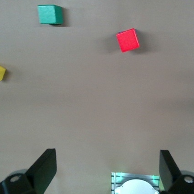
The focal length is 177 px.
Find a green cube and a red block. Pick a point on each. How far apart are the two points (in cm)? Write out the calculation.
Green cube: pixel (49, 14), depth: about 49.6 cm
Red block: pixel (127, 40), depth: about 48.5 cm
Gap across the image: about 23.4 cm
Depth gap = 49.6 - 48.5 = 1.1 cm
Distance = sqrt(gap across the image^2 + depth gap^2) = sqrt(23.4^2 + 1.1^2) = 23.4 cm
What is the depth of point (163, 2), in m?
0.504
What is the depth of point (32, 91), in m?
0.633
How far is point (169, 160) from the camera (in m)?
0.127
